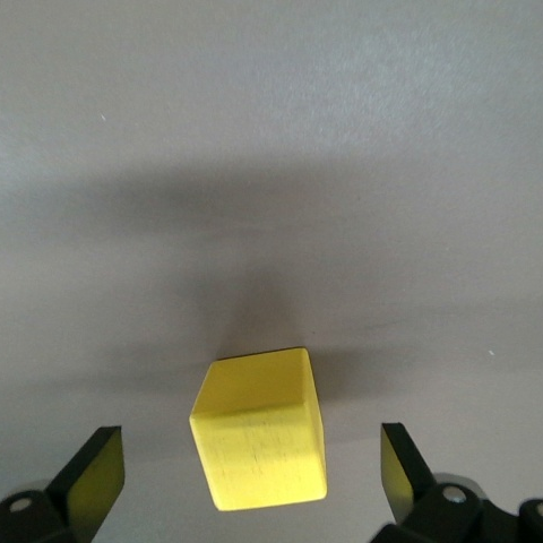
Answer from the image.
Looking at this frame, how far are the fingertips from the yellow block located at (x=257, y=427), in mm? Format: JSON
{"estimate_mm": 4}

